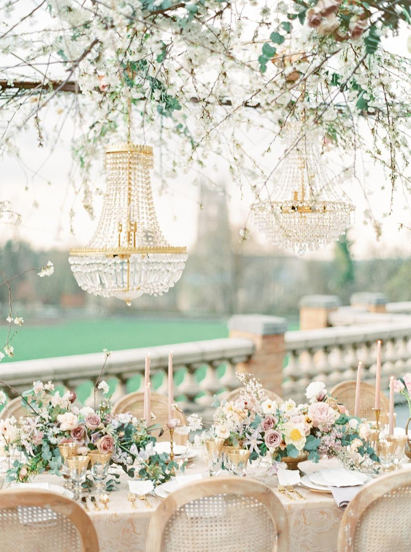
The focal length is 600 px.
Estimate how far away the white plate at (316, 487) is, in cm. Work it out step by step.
Edges: (301, 476), (330, 493)
True size: about 14.0 cm
Size in pixels = sqrt((330 - 301)^2 + (493 - 476)^2) = 34 px
Depth = focal length * true size / size in pixels = 600 * 14.0 / 34 = 247.1 cm
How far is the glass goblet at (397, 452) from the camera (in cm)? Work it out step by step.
Edges: (396, 436), (394, 469)
True size: about 14.8 cm
Size in pixels = sqrt((396 - 394)^2 + (469 - 436)^2) = 33 px
Depth = focal length * true size / size in pixels = 600 * 14.8 / 33 = 269.1 cm
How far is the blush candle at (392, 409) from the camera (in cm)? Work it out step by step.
Edges: (391, 376), (391, 436)
True size: about 27.7 cm
Size in pixels = 436 - 376 = 60 px
Depth = focal length * true size / size in pixels = 600 * 27.7 / 60 = 277.0 cm
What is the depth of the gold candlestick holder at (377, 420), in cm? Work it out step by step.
Edges: (377, 409), (378, 429)
True size: about 9.7 cm
Size in pixels = sqrt((378 - 377)^2 + (429 - 409)^2) = 20 px
Depth = focal length * true size / size in pixels = 600 * 9.7 / 20 = 291.0 cm
